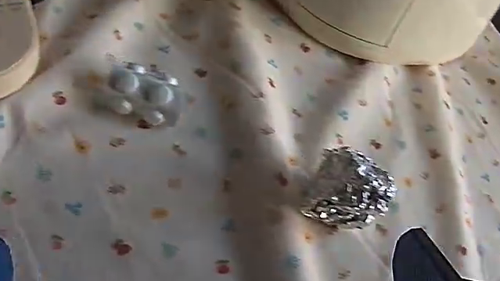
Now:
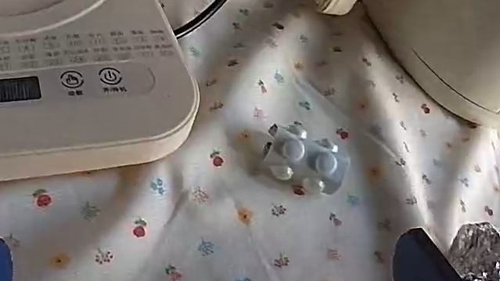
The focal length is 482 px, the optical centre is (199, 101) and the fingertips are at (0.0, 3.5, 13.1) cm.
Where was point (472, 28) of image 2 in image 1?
out of view
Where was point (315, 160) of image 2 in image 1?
[150, 92]
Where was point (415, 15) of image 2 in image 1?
out of view
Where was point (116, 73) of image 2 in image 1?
out of view
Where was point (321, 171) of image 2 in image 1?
[156, 102]
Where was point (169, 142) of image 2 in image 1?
[7, 81]
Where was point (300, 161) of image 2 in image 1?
[134, 93]
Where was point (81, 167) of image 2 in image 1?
out of view
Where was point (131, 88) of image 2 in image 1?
out of view
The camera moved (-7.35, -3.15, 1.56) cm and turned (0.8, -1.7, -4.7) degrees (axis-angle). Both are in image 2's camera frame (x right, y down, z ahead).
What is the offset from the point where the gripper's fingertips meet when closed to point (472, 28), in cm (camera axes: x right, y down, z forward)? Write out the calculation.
Match in image 1: out of view, so can't triangulate
Depth by eye ≈ 27.5 cm
Right of the camera ≈ 17.7 cm
Down from the camera ≈ -4.7 cm
Offset = (right, down, depth) − fingertips = (17.7, -4.7, 27.5) − (0.0, 3.5, 13.1) = (17.7, -8.2, 14.4) cm
Between the fingers? no
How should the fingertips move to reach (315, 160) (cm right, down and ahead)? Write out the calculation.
Match in image 1: (150, 92)
Lens distortion: small
Corrected for the turn = (150, 92) rotated by (-0.8, 1.7, 4.7) degrees = (165, 95)
Parallax in x = 165 − 315 = -150 px
Pixels from centre = 165 − 199 = -34 px
Depth = (focal length × move right − pixels from centre × move ahead) ÷ parallax = (482 × (-7.35) − (-34) × 1.56) ÷ (-150) = (-3542.7 − (-53.04)) ÷ (-150) = -3489.66 ÷ (-150) = 23.3 cm
Right of the camera ≈ 5.8 cm
Down from the camera ≈ 2.9 cm
Offset = (right, down, depth) − fingertips = (5.8, 2.9, 23.3) − (0.0, 3.5, 13.1) = (5.8, -0.6, 10.2) cm
Between the fingers? no
